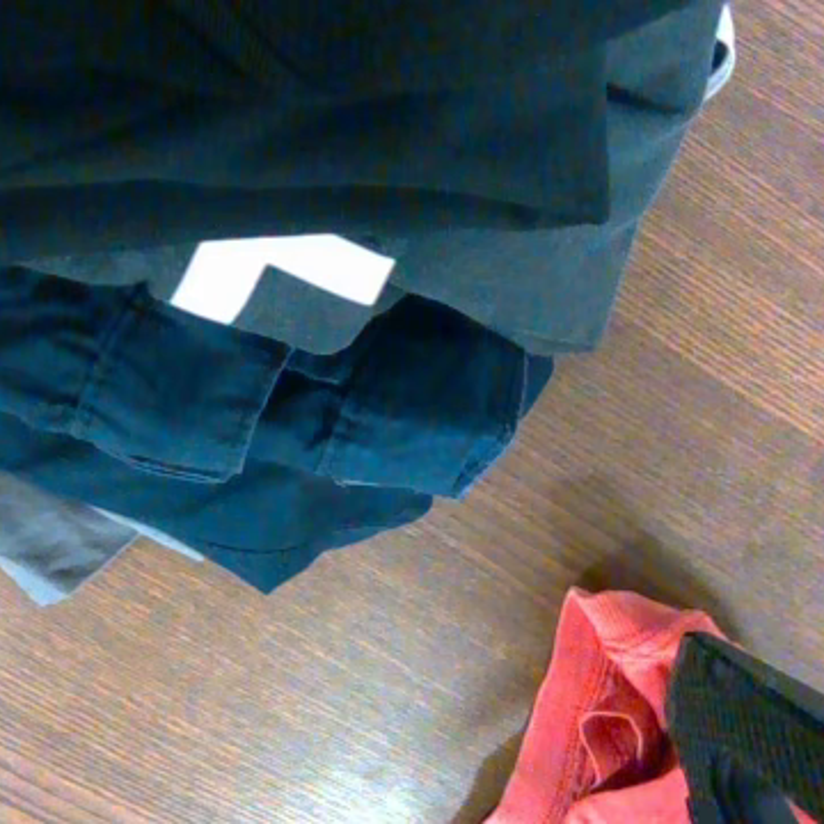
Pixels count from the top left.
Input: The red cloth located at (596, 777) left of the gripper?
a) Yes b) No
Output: b) No
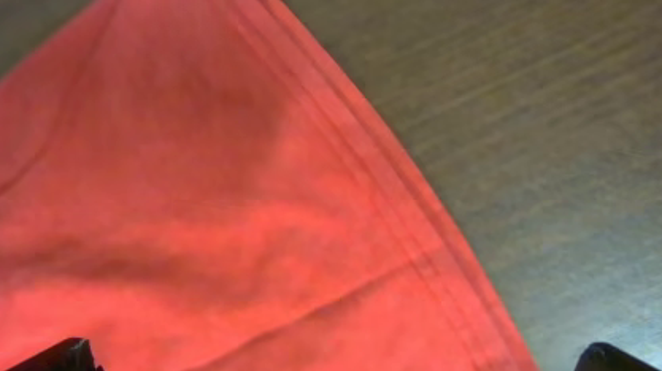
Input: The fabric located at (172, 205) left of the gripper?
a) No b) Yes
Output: b) Yes
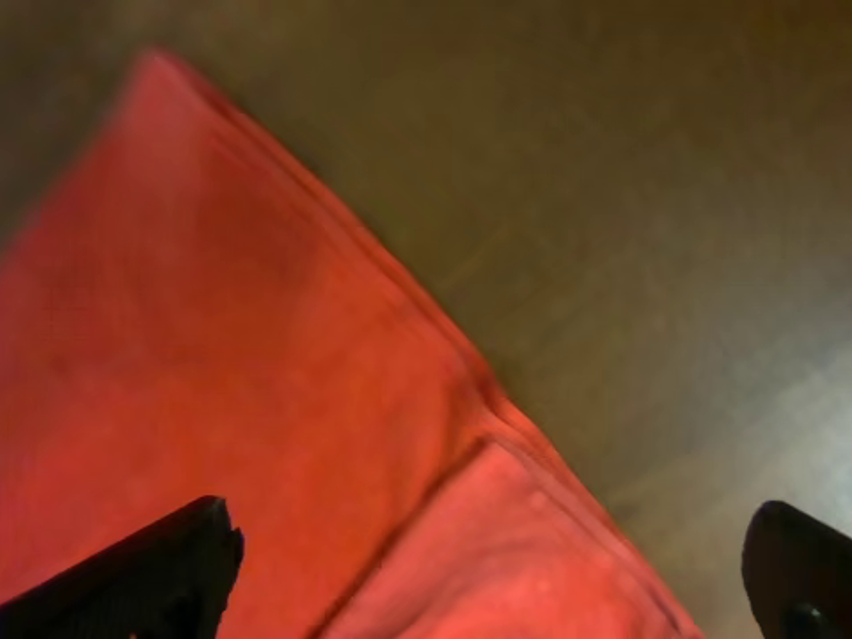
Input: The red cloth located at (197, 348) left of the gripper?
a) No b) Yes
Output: b) Yes
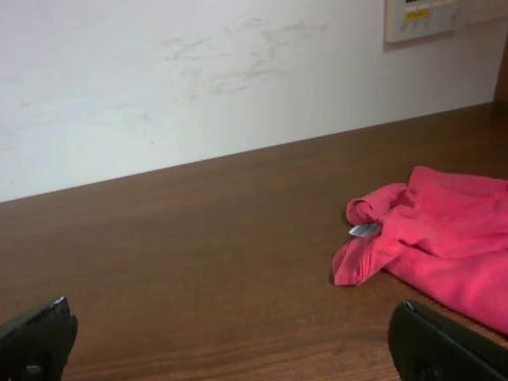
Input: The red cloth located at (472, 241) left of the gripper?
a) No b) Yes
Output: a) No
